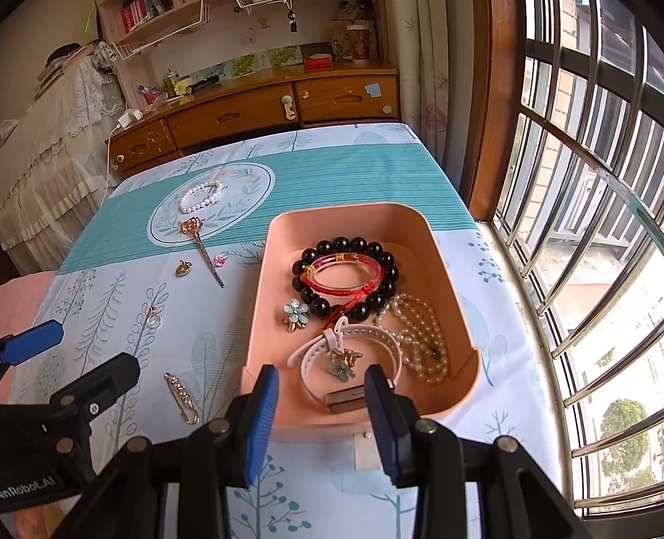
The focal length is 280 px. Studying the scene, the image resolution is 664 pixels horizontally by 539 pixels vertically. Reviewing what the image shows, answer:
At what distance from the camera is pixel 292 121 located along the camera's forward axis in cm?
87.7

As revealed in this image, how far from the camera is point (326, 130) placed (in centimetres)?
50.1

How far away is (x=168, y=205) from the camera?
1.270 feet

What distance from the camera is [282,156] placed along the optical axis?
0.437 m

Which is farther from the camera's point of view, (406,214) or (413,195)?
(413,195)

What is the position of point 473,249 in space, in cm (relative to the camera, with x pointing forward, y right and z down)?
(25.3, 13.8, -2.2)

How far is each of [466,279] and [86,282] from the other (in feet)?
1.576

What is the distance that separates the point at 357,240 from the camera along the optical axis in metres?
0.253

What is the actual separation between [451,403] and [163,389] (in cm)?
21.5

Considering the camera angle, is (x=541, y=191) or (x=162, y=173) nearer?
(x=162, y=173)

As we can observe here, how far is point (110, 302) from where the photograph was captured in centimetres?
26.1

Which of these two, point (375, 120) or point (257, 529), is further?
point (375, 120)

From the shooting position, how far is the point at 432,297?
8.23 inches

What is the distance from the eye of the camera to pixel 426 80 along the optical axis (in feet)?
2.370

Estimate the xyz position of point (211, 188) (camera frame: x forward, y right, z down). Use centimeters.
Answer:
(39.8, -18.4, -13.1)

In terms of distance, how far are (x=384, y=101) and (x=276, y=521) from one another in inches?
40.18

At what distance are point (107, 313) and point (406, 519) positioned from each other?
35.3 centimetres
